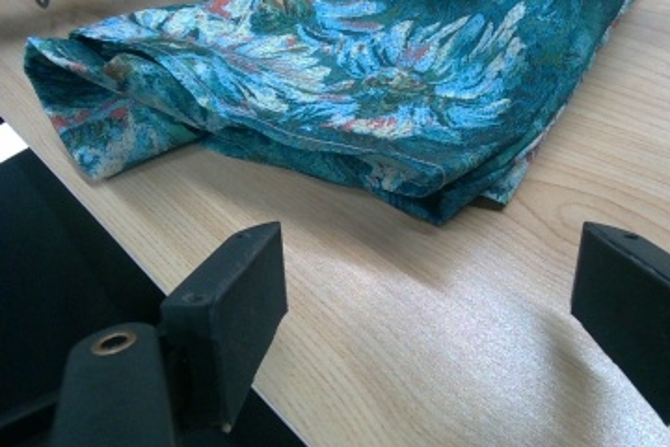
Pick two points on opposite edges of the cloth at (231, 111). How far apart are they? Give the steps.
Real span ≈ 21.2 cm
Edge pixels: (45, 111), (559, 111)
Span in pixels = 559 - 45 = 514 px
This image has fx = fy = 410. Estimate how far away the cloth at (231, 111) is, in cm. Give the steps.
Depth = focal length × real span / span in pixels = 410 × 21.2 / 514 = 16.9 cm
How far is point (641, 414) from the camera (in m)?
0.10
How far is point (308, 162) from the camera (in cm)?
14.7
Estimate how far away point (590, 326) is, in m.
0.10
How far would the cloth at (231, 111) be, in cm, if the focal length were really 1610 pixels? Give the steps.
Depth = focal length × real span / span in pixels = 1610 × 21.2 / 514 = 66.4 cm
